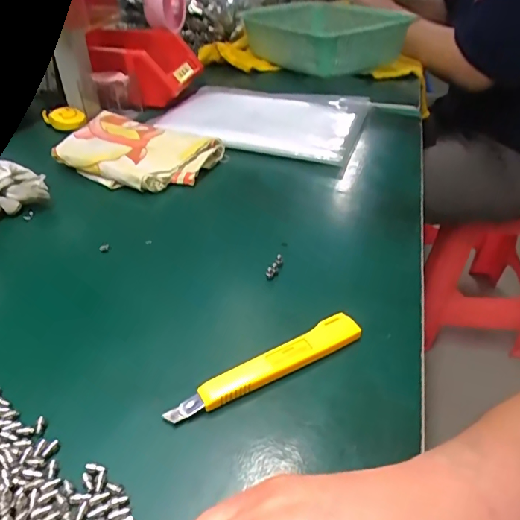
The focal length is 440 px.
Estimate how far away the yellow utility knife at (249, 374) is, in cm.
27.8
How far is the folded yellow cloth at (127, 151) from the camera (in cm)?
49.5
